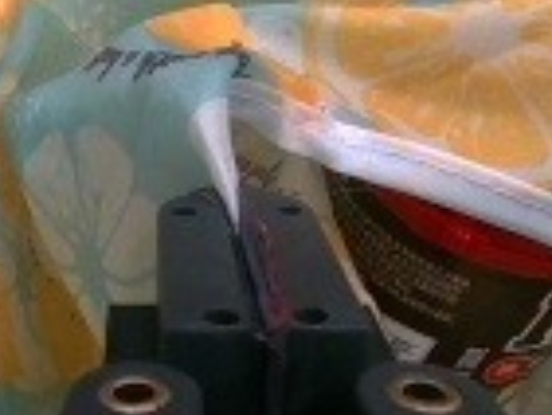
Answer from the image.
Q: Is the red lid seen at (463, 236) in excess of 20cm from the lens?
A: no
Q: Camera distance of the spot at pixel (483, 225)? Tell me briefly.
A: The camera is separated from the spot at pixel (483, 225) by 13.5cm.
Q: Estimate depth: the spot at pixel (225, 330). Tell me briefly.
A: The spot at pixel (225, 330) has a depth from the camera of 7.8cm.
Q: Where along the depth axis is the spot at pixel (1, 256), counting from the camera? Tell me briefly.
A: From where the picture was taken, the spot at pixel (1, 256) is about 13.3cm away.
Q: For this image, determine the depth of the spot at pixel (338, 330). Tell me briefly.
A: The z-distance from the camera to the spot at pixel (338, 330) is 7.9cm.
Q: What's the z-distance of the spot at pixel (487, 95) from the camera? Tell me briefly.
A: From the lens, the spot at pixel (487, 95) is about 15.1cm away.
